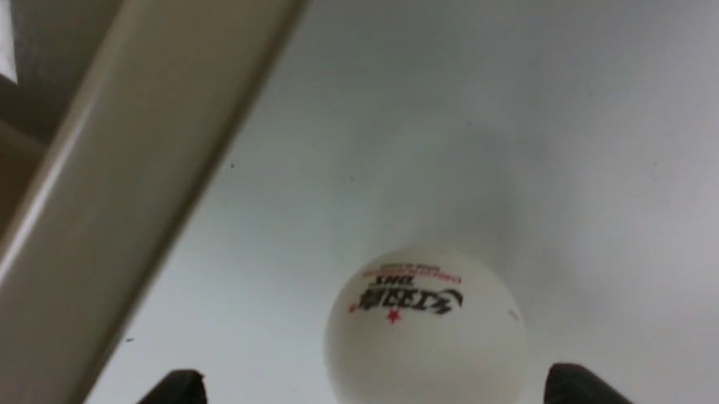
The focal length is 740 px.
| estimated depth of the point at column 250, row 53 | 76mm |
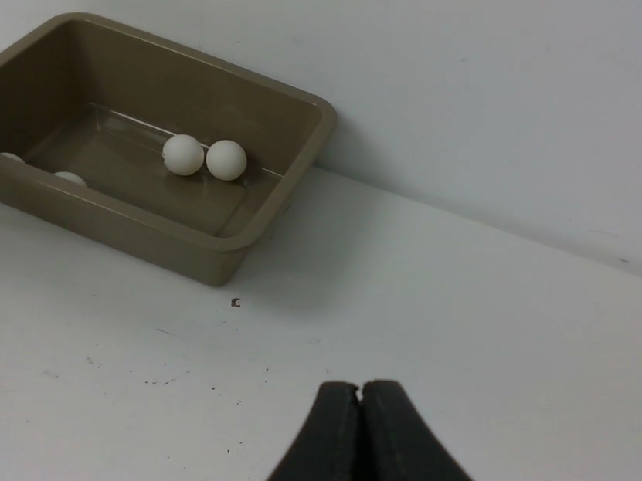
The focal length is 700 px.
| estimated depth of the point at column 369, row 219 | 703mm |
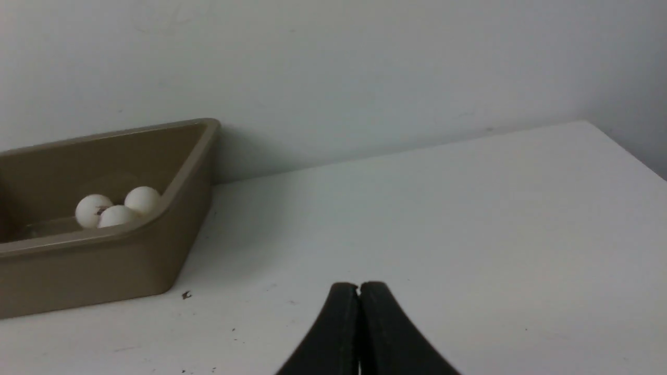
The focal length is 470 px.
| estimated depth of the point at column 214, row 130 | 509mm |
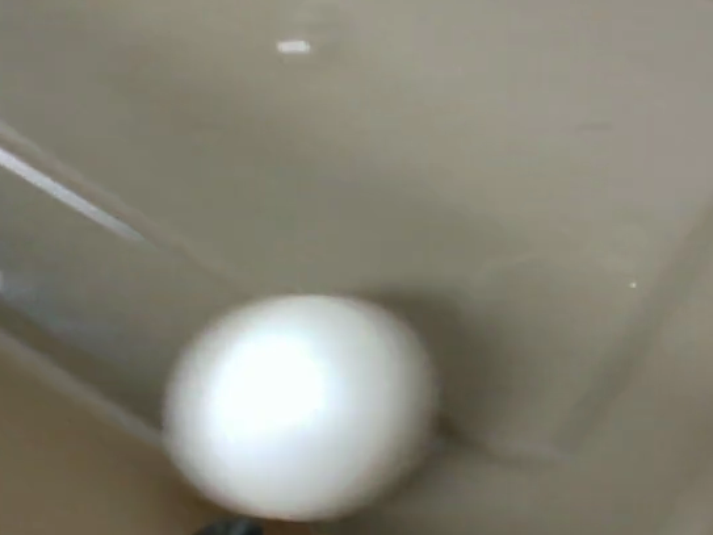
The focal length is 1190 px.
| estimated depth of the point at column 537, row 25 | 229mm |
